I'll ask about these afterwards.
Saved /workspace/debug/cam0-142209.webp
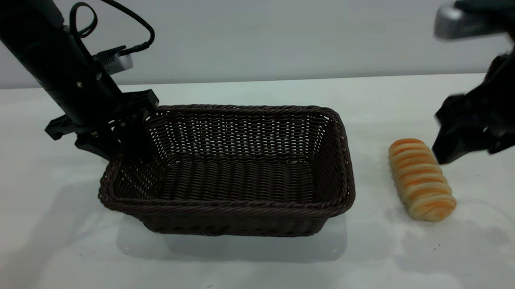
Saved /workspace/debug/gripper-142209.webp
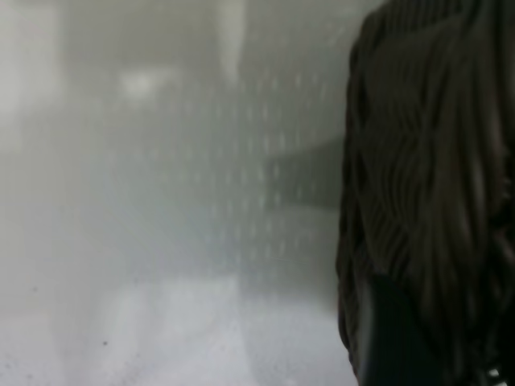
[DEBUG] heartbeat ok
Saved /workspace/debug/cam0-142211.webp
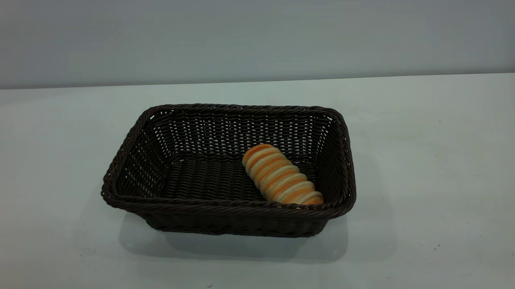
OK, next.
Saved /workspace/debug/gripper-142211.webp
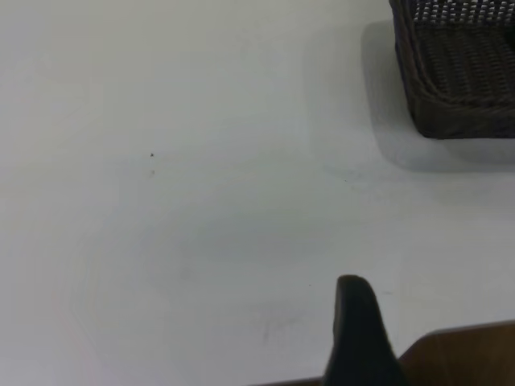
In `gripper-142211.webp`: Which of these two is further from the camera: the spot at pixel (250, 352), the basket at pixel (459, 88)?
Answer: The basket at pixel (459, 88) lies farther out.
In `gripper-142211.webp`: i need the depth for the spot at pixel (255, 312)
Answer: About 422 millimetres.
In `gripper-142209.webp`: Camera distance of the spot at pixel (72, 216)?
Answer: 171 millimetres, roughly.
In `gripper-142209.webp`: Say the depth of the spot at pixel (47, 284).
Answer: 175 millimetres or so.
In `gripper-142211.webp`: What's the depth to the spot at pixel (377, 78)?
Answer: Maybe 539 millimetres.
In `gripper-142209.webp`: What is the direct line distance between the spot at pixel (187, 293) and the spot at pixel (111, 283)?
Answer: 29 millimetres
